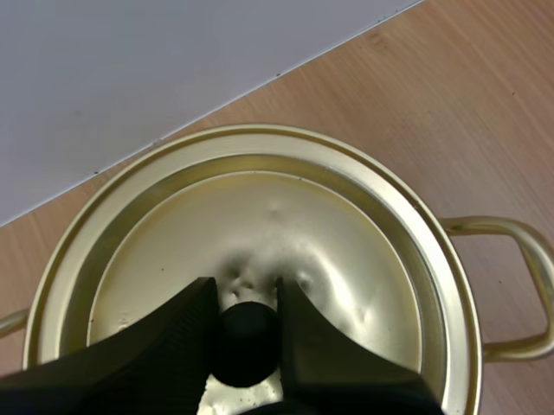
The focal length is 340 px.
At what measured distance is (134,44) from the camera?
150 millimetres

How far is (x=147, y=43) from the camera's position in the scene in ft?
0.50

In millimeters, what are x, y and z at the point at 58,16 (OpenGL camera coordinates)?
(-83, 70, -123)

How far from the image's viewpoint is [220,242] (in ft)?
0.46

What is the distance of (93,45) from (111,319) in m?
0.11

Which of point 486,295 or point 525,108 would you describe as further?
point 525,108

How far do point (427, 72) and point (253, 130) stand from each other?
0.15 meters

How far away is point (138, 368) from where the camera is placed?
0.06 metres

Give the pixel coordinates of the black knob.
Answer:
(246, 346)

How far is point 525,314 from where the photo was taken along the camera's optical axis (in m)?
0.19

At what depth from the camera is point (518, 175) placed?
21.0 cm

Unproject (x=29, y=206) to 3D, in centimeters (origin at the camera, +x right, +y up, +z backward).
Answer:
(-16.5, 0.0, -21.8)

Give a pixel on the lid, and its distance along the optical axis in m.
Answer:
(346, 251), 0.135 m

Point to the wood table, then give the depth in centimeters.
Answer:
[485, 104], 22.0 centimeters

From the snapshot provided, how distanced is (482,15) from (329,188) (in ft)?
0.65

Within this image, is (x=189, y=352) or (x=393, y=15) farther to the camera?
(x=393, y=15)

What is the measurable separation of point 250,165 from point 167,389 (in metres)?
0.09

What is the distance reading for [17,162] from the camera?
0.584 ft

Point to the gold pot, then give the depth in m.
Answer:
[452, 298], 0.127 m

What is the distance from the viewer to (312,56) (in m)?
0.23
